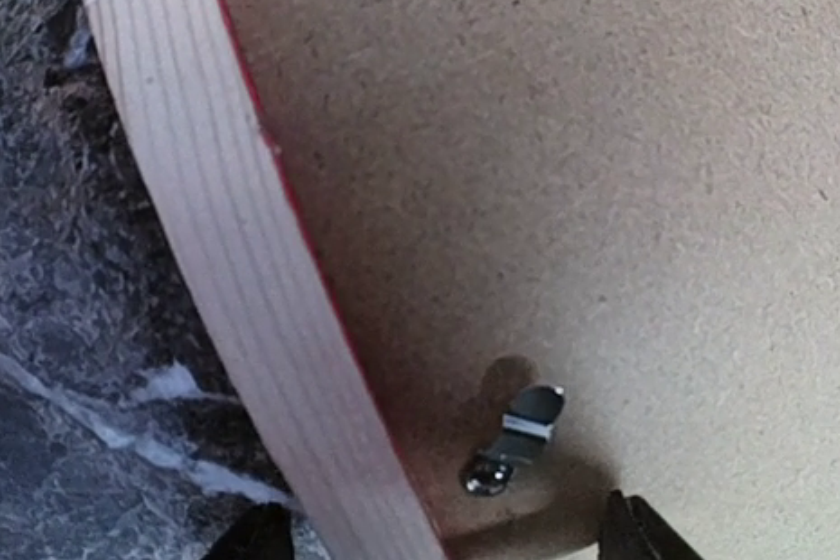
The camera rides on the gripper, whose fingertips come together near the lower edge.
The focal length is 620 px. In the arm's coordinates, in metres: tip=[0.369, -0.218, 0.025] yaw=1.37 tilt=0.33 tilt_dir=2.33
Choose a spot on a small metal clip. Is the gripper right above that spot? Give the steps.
Small metal clip: at (533, 410)
Where the gripper would land: (445, 528)
Gap right in the picture ≈ 0.017 m
Gap up in the picture ≈ 0.019 m
Picture right, in the arm's axes = (cos(yaw), sin(yaw)) = (cos(1.37), sin(1.37)) = (0.199, 0.980)
Picture up, in the arm's axes = (-sin(yaw), cos(yaw)) = (-0.980, 0.199)
Move = gap right × picture right + gap up × picture up = 0.017 × (0.199, 0.980) + 0.019 × (-0.980, 0.199) = (-0.015, 0.020) m
New position = tip + move = (0.369, -0.218) + (-0.015, 0.020) = (0.354, -0.198) m
Distance to move = √((-0.015)² + 0.020²) = 0.025 m
Lined up (within 0.02 m)? 0.025 ≥ 0.02, so no
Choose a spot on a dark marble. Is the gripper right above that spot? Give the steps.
Dark marble: at (64, 445)
Where the gripper would land: (445, 528)
Gap right in the picture ≈ -0.065 m
Gap up in the picture ≈ 0.014 m
Picture right, in the arm's axes = (cos(yaw), sin(yaw)) = (cos(1.37), sin(1.37)) = (0.199, 0.980)
Picture up, in the arm's axes = (-sin(yaw), cos(yaw)) = (-0.980, 0.199)
Move = gap right × picture right + gap up × picture up = -0.065 × (0.199, 0.980) + 0.014 × (-0.980, 0.199) = (-0.027, -0.061) m
New position = tip + move = (0.369, -0.218) + (-0.027, -0.061) = (0.342, -0.279) m
Distance to move = √((-0.027)² + (-0.061)²) = 0.067 m
Lined up (within 0.02 m)? 0.067 ≥ 0.02, so no
